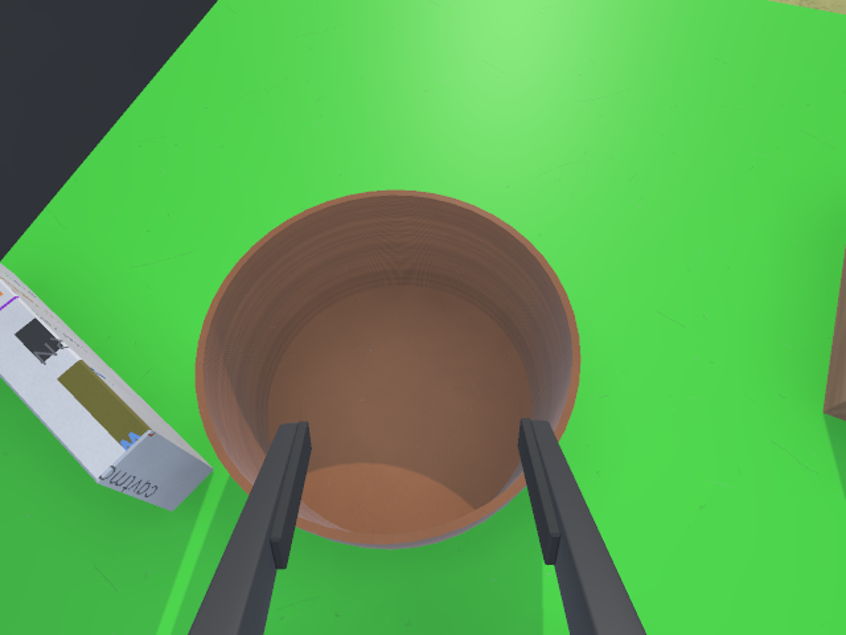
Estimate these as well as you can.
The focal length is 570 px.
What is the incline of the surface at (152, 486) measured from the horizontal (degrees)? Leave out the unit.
90
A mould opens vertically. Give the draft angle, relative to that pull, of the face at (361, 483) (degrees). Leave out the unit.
90
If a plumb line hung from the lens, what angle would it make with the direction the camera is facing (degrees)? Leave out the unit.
28
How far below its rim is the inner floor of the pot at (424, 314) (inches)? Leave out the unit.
2
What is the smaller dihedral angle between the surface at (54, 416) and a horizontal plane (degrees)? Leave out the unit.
0
